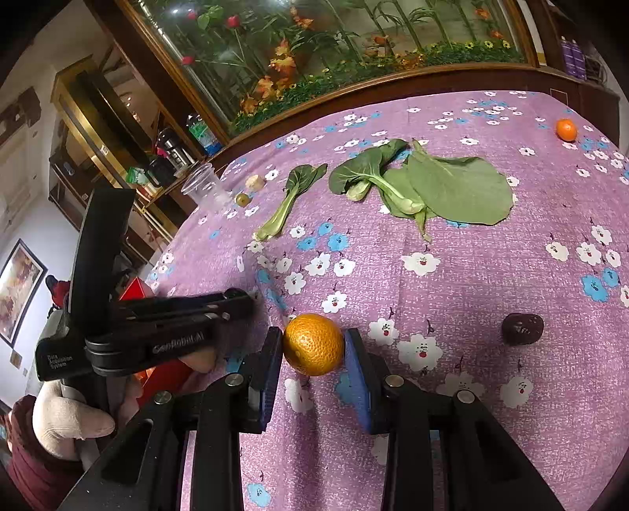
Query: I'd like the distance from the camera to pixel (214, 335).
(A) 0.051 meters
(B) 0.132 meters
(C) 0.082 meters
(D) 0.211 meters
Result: (B)
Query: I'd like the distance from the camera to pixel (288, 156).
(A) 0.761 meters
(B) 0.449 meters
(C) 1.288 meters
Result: (B)
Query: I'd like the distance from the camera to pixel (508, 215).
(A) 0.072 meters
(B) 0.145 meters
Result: (B)
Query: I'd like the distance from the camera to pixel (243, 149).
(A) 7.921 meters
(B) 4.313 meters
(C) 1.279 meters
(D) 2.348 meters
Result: (C)
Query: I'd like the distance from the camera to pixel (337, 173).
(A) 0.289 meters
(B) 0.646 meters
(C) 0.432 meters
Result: (A)
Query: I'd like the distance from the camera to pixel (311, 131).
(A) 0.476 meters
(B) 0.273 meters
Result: (A)
